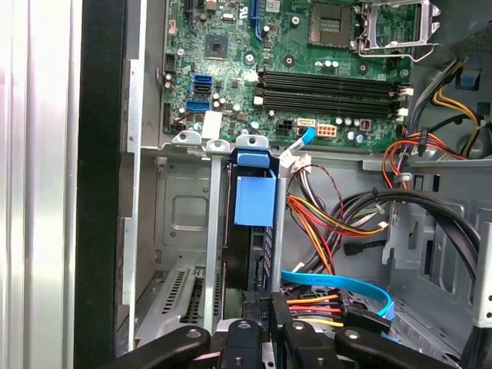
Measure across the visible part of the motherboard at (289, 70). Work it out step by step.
Real size ≈ 24.5 cm
Edges: (164, 64), (409, 77)
Apparent size = √((409 - 164)² + (77 - 64)²) = 245 px
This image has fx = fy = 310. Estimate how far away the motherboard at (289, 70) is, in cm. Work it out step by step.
Depth = focal length · real size / apparent size = 310 · 24.5 / 245 = 31.0 cm
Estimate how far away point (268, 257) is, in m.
0.175
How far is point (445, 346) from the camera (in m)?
0.224
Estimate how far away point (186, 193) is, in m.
0.314
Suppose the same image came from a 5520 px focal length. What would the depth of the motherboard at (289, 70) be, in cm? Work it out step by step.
Depth = focal length · real size / apparent size = 5520 · 24.5 / 245 = 552.0 cm
